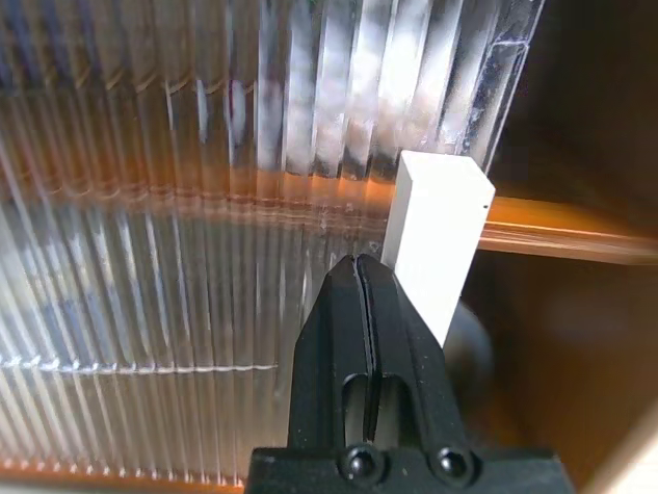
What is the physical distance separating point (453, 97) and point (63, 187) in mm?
126

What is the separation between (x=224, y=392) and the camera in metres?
0.19

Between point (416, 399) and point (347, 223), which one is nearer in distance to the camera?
point (416, 399)

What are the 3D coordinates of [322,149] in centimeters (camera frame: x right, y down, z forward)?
(-0.2, -3.1, 12.8)

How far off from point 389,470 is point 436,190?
0.06m

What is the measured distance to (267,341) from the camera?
167mm

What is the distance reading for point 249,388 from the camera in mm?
191

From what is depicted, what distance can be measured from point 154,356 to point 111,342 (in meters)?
0.02

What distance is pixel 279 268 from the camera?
5.81 inches

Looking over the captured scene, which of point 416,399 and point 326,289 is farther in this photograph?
point 326,289

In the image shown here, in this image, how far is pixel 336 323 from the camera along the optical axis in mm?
78

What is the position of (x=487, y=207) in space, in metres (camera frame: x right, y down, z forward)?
(0.037, -0.009, 0.096)

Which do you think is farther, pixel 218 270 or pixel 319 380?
pixel 218 270

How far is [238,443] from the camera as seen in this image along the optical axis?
0.713 ft

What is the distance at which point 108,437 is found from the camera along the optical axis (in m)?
0.23

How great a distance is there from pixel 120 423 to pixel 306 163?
19.1 centimetres

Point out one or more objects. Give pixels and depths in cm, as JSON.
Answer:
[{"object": "door handles", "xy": [439, 240], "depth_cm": 9.7}]

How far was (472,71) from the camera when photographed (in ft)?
0.37
